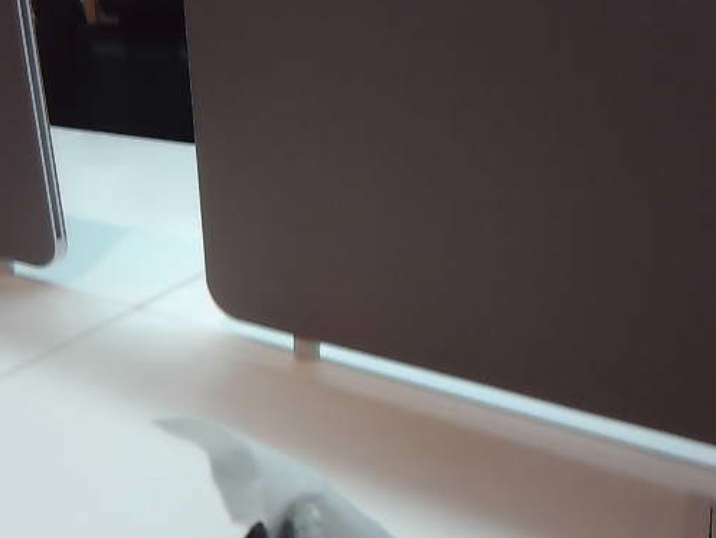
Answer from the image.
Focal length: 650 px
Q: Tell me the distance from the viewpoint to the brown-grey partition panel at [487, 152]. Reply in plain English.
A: It's roughly 427 millimeters from the lens.
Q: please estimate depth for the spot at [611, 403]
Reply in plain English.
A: 448 millimeters.
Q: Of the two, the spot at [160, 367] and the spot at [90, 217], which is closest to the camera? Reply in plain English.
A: The spot at [160, 367] is closer to the camera.
